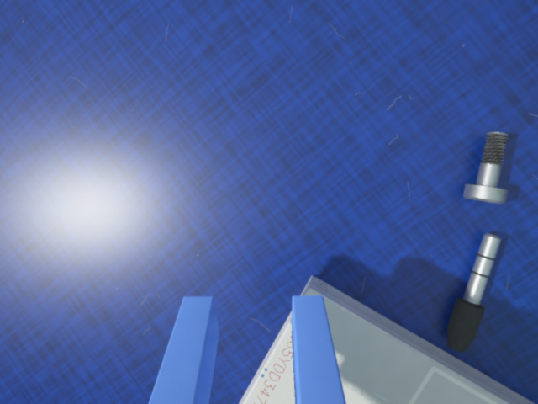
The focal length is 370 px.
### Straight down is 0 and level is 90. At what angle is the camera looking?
10°

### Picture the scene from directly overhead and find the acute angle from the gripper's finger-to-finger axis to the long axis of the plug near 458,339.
74°

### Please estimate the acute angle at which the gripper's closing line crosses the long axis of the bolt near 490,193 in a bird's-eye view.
80°

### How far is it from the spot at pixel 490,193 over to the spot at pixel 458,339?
6 cm

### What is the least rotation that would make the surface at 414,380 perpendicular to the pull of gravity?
0°

